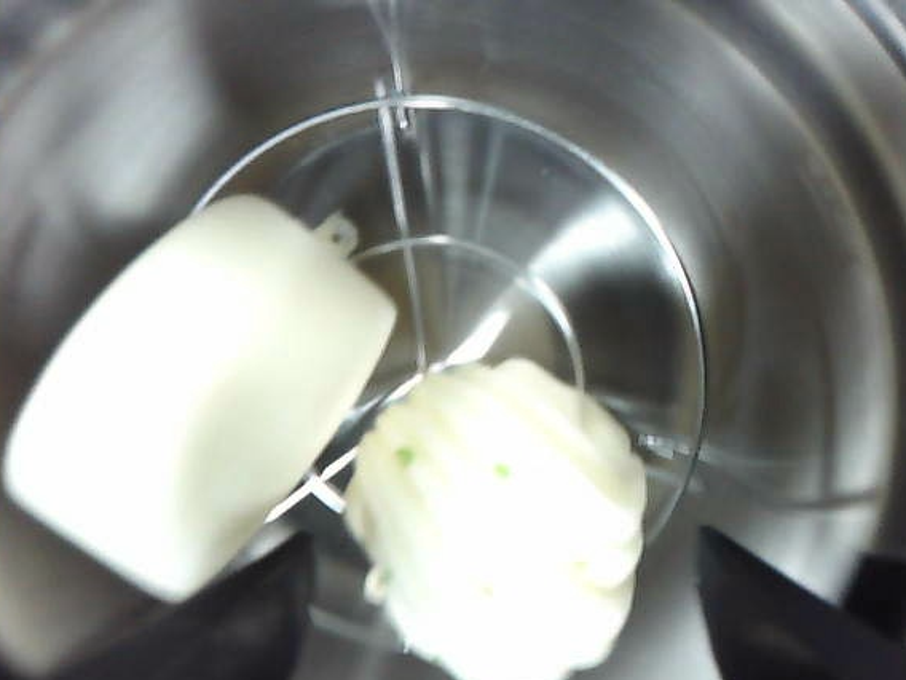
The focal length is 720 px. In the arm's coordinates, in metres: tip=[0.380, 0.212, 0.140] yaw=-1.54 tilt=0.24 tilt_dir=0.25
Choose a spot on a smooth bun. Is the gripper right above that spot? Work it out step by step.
Smooth bun: pixel (189, 401)
Where the gripper would land: (511, 553)
Error right in the picture ≈ -0.045 m
Error up in the picture ≈ 0.028 m
Picture right, in the arm's axes = (cos(yaw), sin(yaw)) = (cos(-1.54), sin(-1.54)) = (0.031, -1.000)
Picture up, in the arm's axes = (-sin(yaw), cos(yaw)) = (1.000, 0.031)
Move = error right × picture right + error up × picture up = -0.045 × (0.031, -1.000) + 0.028 × (1.000, 0.031) = (0.027, 0.046) m
Target = tip + move = (0.380, 0.212) + (0.027, 0.046) = (0.407, 0.258) m
Distance to move = √(0.027² + 0.046²) = 0.053 m
Lined up (within 0.02 m)? 0.053 ≥ 0.02, so no
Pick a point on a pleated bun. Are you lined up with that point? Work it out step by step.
Pleated bun: pixel (503, 519)
Where the gripper would land: (511, 553)
Error right in the picture ≈ -0.002 m
Error up in the picture ≈ 0.009 m
Picture right, in the arm's axes = (cos(yaw), sin(yaw)) = (cos(-1.54), sin(-1.54)) = (0.031, -1.000)
Picture up, in the arm's axes = (-sin(yaw), cos(yaw)) = (1.000, 0.031)
Move = error right × picture right + error up × picture up = -0.002 × (0.031, -1.000) + 0.009 × (1.000, 0.031) = (0.009, 0.002) m
Target = tip + move = (0.380, 0.212) + (0.009, 0.002) = (0.389, 0.214) m
Distance to move = √(0.009² + 0.002²) = 0.009 m
Lined up (within 0.02 m)? 0.009 < 0.02, so yes
